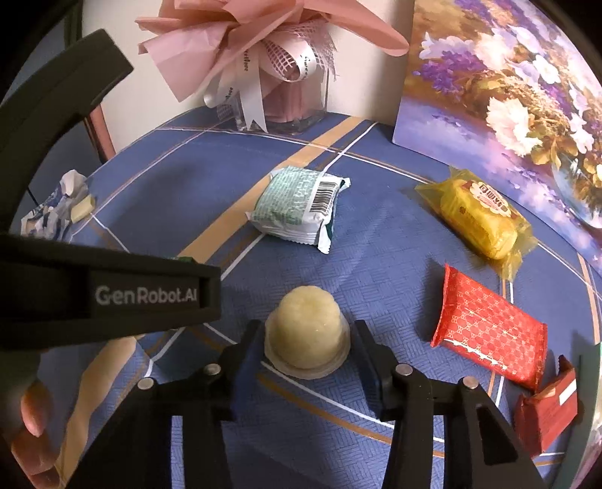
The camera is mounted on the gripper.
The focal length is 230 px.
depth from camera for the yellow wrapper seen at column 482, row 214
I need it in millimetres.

Approximately 134mm.

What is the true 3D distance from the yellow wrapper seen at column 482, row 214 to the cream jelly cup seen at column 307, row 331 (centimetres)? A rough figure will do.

About 15cm apart.

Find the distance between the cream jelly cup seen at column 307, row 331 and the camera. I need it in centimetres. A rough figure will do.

Close to 9cm.

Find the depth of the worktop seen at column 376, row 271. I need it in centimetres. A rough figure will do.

I'd say 15cm.

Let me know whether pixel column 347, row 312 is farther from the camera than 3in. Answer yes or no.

yes

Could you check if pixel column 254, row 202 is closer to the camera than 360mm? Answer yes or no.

yes

